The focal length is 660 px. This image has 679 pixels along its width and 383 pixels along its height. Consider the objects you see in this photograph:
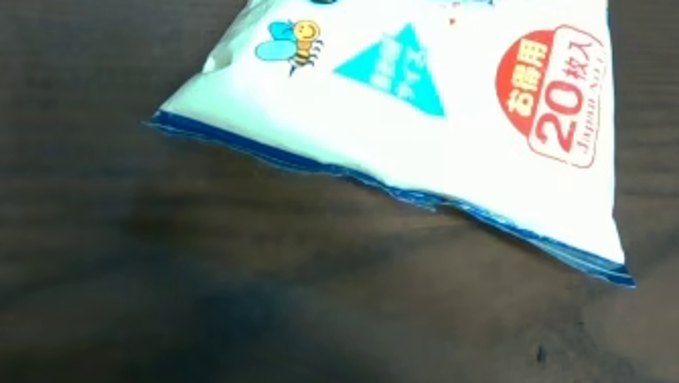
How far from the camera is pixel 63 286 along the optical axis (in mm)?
167

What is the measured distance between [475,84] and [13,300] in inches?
5.18

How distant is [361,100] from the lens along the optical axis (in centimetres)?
17.7

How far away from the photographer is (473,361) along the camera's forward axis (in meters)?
0.183

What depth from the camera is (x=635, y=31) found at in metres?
0.257

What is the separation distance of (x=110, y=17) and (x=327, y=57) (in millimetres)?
72

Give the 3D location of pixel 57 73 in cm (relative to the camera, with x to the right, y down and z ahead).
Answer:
(-7.9, -3.3, 19.2)

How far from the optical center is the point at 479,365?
183mm

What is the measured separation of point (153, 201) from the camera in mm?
182

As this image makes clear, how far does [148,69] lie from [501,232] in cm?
11.7

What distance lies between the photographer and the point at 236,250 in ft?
0.595

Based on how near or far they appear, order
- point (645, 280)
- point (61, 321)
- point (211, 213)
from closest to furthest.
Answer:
1. point (61, 321)
2. point (211, 213)
3. point (645, 280)

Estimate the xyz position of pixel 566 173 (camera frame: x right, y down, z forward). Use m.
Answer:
(0.065, -0.005, 0.184)

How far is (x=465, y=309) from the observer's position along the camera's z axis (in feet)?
0.621

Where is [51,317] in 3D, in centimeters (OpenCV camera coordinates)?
(-7.0, 3.1, 16.4)

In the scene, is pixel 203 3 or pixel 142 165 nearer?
pixel 142 165

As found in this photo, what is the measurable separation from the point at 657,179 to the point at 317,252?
0.128m

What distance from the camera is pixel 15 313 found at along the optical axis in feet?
0.533

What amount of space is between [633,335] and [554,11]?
102 mm

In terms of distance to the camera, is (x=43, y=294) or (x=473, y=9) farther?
(x=473, y=9)

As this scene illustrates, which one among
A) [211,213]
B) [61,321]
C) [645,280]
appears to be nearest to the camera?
[61,321]

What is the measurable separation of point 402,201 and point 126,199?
7.9 centimetres

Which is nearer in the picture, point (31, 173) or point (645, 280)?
point (31, 173)
